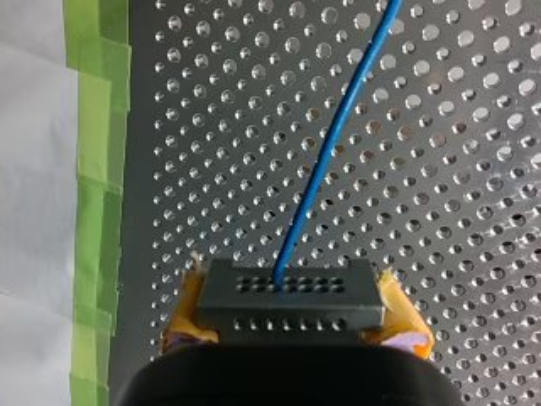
Question: Where along the depth axis is the surface at (428, 178), counting from the camera?
A: 12.9 inches B: 4.5 inches C: 6.4 inches D: 9.0 inches
Answer: A: 12.9 inches

Question: i need the depth for the surface at (283, 180)
A: 29.7 inches B: 6.7 inches C: 14.1 inches
Answer: C: 14.1 inches

Question: I'm checking: the surface at (80, 261) further than 10 inches from the camera?
A: Yes B: No
Answer: A: Yes

